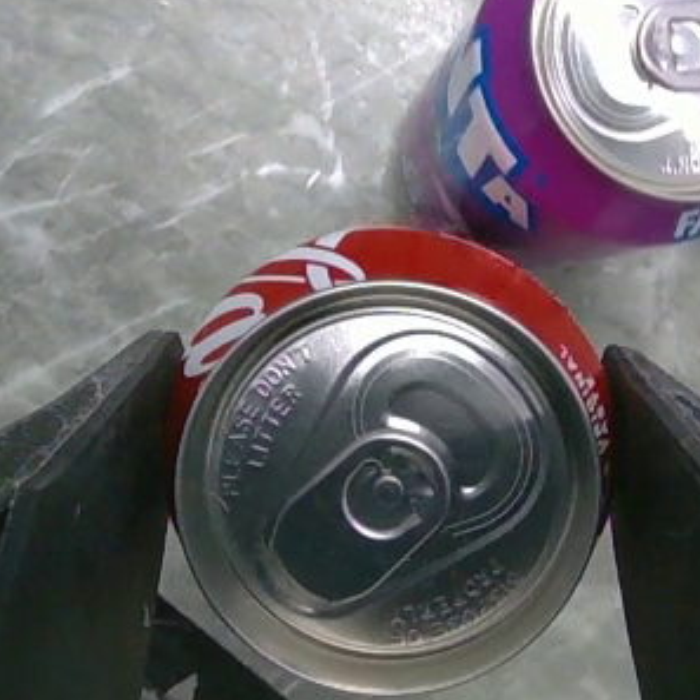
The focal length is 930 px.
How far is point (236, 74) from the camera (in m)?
0.261
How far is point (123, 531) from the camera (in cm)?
7.8
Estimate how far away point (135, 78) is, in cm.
25.8
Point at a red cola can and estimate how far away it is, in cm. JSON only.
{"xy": [392, 415], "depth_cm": 11.7}
